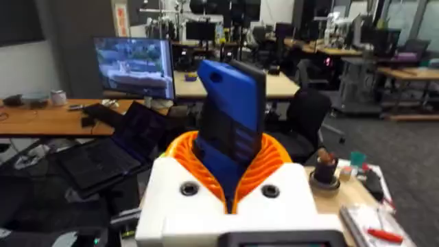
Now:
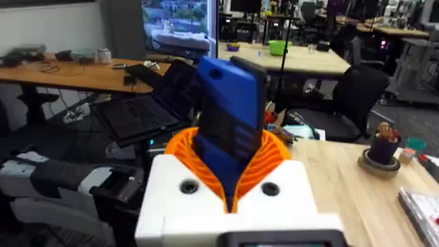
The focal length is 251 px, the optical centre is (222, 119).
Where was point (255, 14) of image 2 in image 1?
[210, 42]
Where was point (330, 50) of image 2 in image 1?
[280, 73]
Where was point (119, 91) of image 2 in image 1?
[77, 135]
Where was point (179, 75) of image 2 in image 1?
[138, 118]
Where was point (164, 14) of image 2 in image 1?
[119, 56]
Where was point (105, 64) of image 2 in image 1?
[60, 106]
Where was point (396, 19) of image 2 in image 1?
[334, 40]
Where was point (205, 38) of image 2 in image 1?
[161, 76]
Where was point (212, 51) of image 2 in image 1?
[169, 89]
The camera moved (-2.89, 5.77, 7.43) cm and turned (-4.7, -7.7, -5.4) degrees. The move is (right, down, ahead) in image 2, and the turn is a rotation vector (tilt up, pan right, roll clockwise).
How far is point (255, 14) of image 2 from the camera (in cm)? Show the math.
In image 1: (210, 42)
Lens distortion: small
Corrected for the turn = (210, 42) rotated by (4.7, 7.7, 5.4) degrees = (252, 19)
Parallax in y = 19 - 14 = 5 px, too small to triangulate
Depth ≈ 446.0 cm
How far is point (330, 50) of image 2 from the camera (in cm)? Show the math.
In image 1: (280, 73)
Lens distortion: small
Corrected for the turn = (280, 73) rotated by (4.7, 7.7, 5.4) degrees = (324, 57)
Parallax in y = 57 - 50 = 7 px, too small to triangulate
Depth ≈ 267.1 cm
